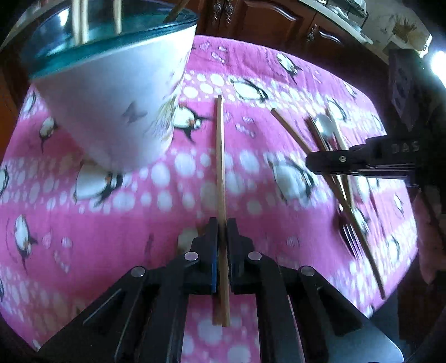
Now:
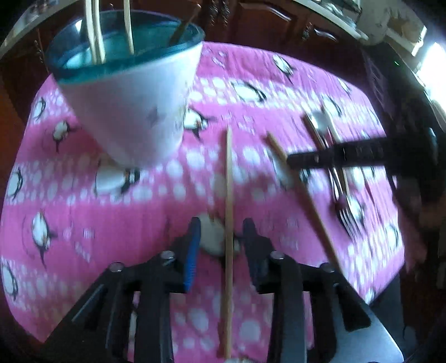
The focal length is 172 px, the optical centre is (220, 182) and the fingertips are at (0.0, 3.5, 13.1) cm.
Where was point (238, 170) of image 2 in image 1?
[233, 177]
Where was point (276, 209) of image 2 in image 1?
[274, 224]
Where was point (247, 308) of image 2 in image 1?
[236, 332]
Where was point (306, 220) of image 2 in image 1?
[307, 236]
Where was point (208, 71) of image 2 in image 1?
[206, 66]
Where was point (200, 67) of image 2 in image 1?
[197, 61]
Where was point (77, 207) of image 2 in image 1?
[56, 212]
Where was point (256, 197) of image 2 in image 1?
[251, 209]
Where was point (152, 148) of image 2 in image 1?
[136, 148]
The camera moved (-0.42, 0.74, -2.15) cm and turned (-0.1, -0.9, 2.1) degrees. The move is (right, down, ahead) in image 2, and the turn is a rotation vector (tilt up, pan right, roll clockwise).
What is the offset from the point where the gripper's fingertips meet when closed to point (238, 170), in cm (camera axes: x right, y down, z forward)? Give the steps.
Same point in image 1: (233, 177)
Lens distortion: small
Without the rotation = (233, 177) rotated by (0.1, 0.9, -2.1) degrees = (236, 176)
Shift in y = 176 - 170 = 6 px, too small to triangulate
Depth by eye ≈ 17.5 cm
Right of the camera = (x - centre x) × depth / focal length = (238 - 220) × 17.5 / 172 = 1.8 cm
Down from the camera = (y - centre y) × depth / focal length = (170 - 182) × 17.5 / 172 = -1.2 cm
Offset = (right, down, depth) - fingertips = (1.8, -1.2, 17.5) - (0.0, 3.5, 13.1) = (1.8, -4.7, 4.4) cm
Is that point where the fingertips would close? no
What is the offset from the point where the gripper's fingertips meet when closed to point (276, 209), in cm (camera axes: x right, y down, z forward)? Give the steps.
Same point in image 1: (274, 224)
Lens distortion: small
Without the rotation = (274, 224) rotated by (0.1, 0.9, -2.1) degrees = (278, 222)
Shift in y = 222 - 209 = 13 px
Pixels from centre = 222 - 182 = 40 px
Depth = (focal length × move down - pixels from centre × move ahead) / shift = (172 × 0.74 - 40 × (-2.15)) / 13 = (127.28 - (-86)) / 13 = 213.28 / 13 = 16.4 cm
Right of the camera ≈ 5.5 cm
Down from the camera ≈ 2.7 cm
Offset = (right, down, depth) - fingertips = (5.5, 2.7, 16.4) - (0.0, 3.5, 13.1) = (5.5, -0.8, 3.3) cm
Is that point where the fingertips would close? no
